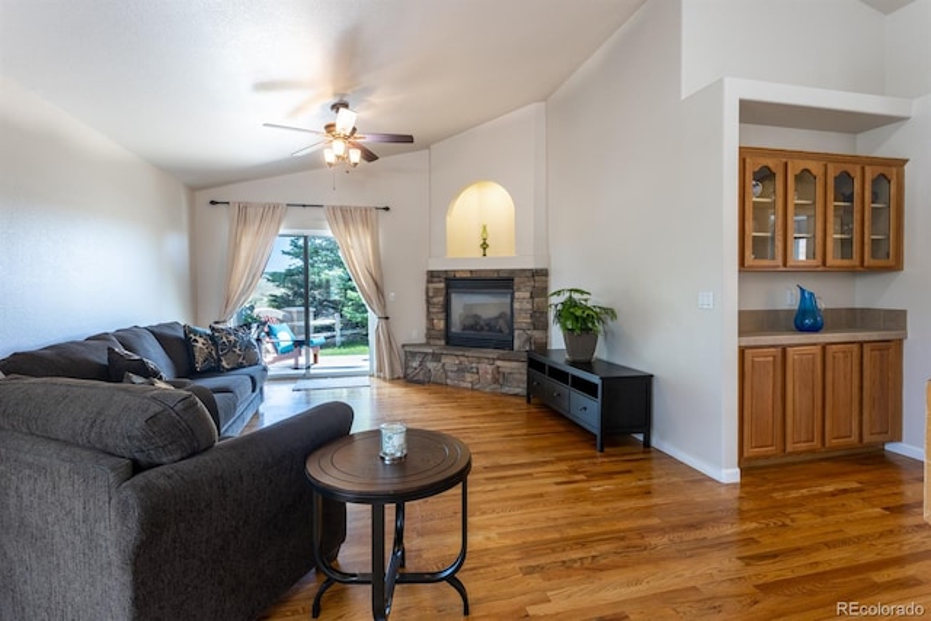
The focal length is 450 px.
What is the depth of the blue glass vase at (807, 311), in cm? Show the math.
Endpoints: (805, 287), (801, 332)
Actual span ≈ 33.9 cm
Span in the image = √((805 - 801)² + (332 - 287)²) = 45 px
Distance = focal length × actual span / span in the image = 450 × 33.9 / 45 = 339.0 cm
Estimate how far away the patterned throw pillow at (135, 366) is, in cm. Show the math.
Endpoints: (108, 372), (161, 372)
Actual span ≈ 33.3 cm
Span in the image = 161 - 108 = 53 px
Distance = focal length × actual span / span in the image = 450 × 33.3 / 53 = 282.7 cm
